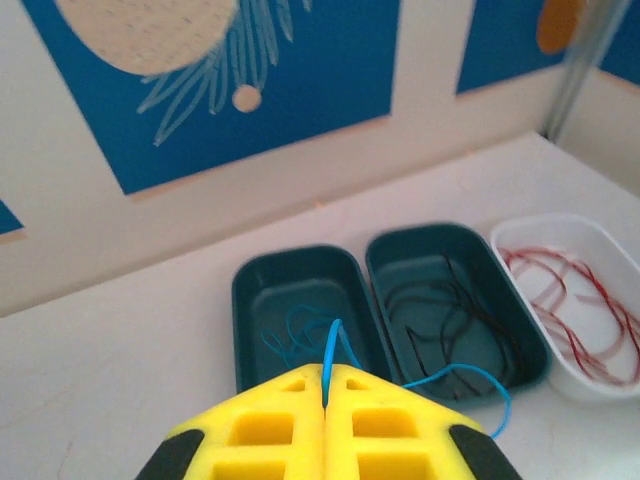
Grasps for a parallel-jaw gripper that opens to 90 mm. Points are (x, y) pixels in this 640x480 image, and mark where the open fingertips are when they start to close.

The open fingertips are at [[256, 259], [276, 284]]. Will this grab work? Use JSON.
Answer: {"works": true}

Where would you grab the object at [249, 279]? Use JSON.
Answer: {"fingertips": [[217, 328], [263, 313]]}

